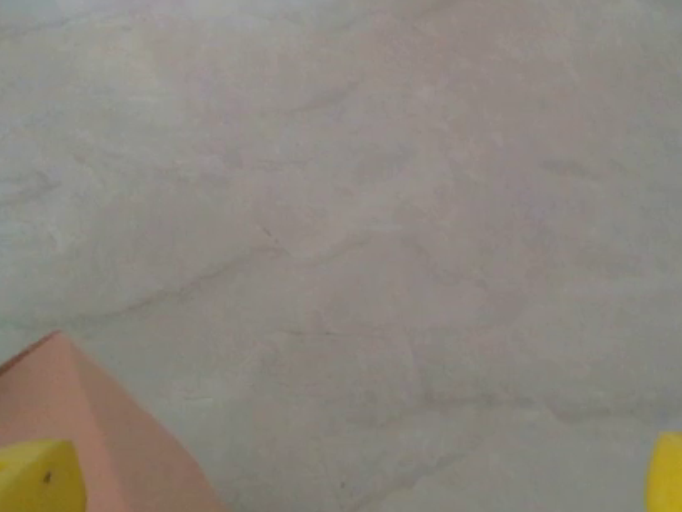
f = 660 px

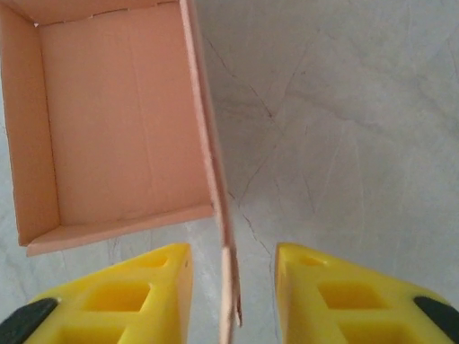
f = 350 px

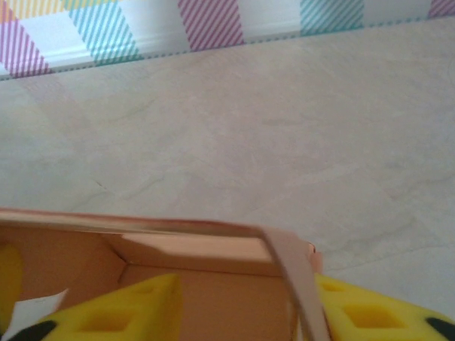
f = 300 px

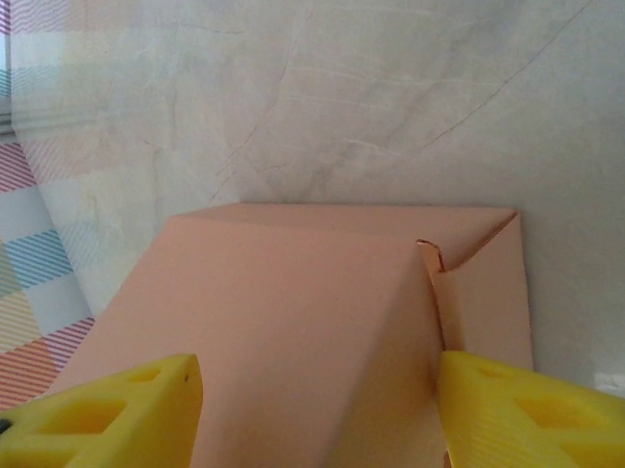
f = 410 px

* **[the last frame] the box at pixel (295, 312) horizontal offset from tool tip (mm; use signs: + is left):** 5
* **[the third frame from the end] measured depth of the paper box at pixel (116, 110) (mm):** 243
